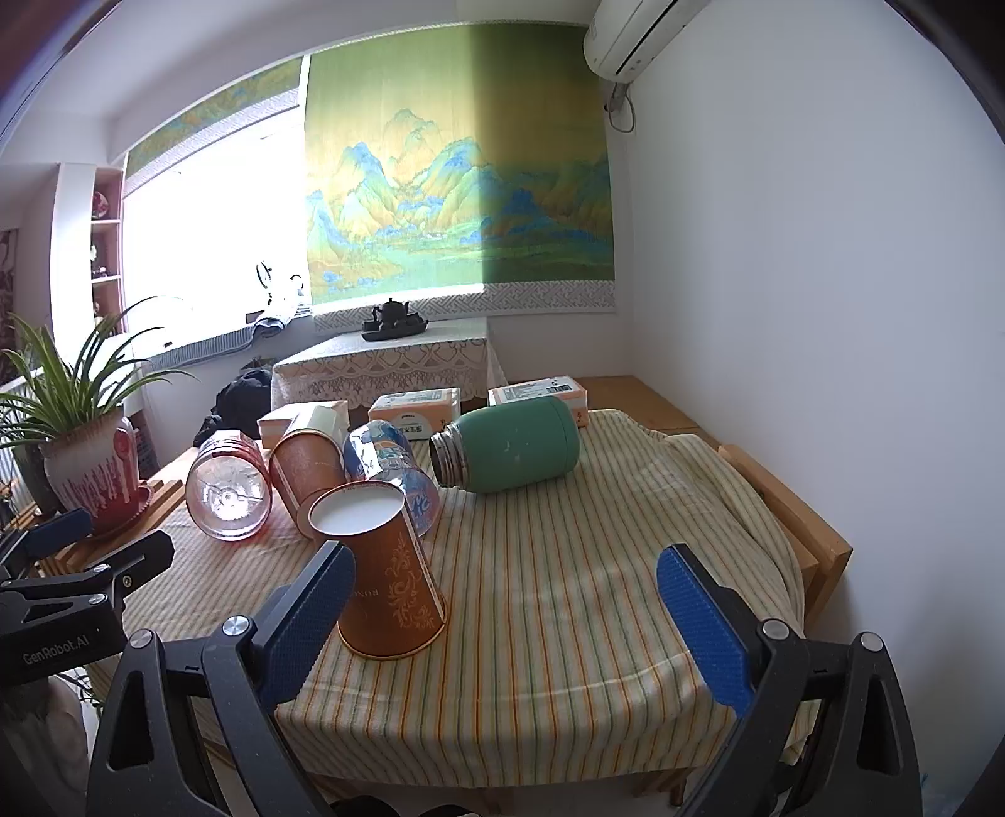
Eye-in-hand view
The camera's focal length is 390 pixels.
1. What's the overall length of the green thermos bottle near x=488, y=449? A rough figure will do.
The longest measurement of the green thermos bottle near x=488, y=449 is around 129 mm.
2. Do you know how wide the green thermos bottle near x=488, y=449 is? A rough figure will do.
Edge to edge, the green thermos bottle near x=488, y=449 spans 72 mm.
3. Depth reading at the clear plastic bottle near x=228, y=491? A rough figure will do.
The clear plastic bottle near x=228, y=491 lies at roughly 266 mm from the camera.
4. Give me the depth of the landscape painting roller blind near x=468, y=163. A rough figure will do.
The range from the camera to the landscape painting roller blind near x=468, y=163 is 1438 mm.
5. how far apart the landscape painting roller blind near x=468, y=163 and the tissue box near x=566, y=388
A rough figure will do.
Taking depth into account, the landscape painting roller blind near x=468, y=163 and the tissue box near x=566, y=388 are 1552 mm apart.
